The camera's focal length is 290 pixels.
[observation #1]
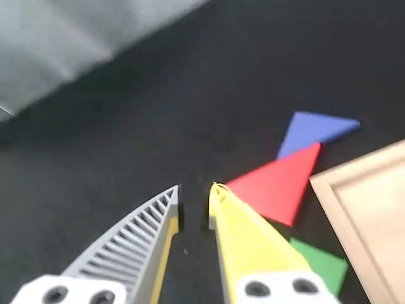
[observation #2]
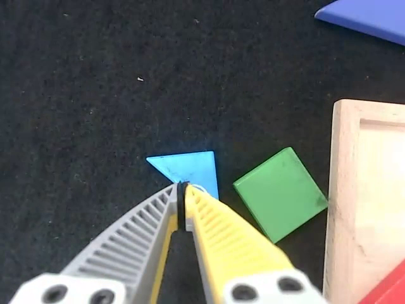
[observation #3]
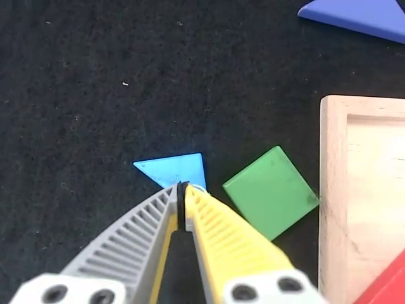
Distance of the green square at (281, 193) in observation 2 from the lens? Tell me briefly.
14.3 cm, roughly.

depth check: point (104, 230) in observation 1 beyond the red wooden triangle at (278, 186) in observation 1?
Yes

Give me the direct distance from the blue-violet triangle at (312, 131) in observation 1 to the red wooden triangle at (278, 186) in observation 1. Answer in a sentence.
It comes to 5.2 cm.

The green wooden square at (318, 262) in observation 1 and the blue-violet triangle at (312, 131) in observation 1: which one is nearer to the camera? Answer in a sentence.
That's the green wooden square.

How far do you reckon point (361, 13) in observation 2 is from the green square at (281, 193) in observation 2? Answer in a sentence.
My estimate is 10.5 cm.

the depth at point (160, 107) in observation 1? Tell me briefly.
Maybe 31.4 cm.

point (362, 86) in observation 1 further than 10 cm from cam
Yes

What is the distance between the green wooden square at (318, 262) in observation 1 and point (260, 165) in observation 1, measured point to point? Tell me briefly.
8.3 cm

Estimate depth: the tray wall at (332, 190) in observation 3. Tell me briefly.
Depth: 14.5 cm.

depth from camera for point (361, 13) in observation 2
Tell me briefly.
15.4 cm or so.

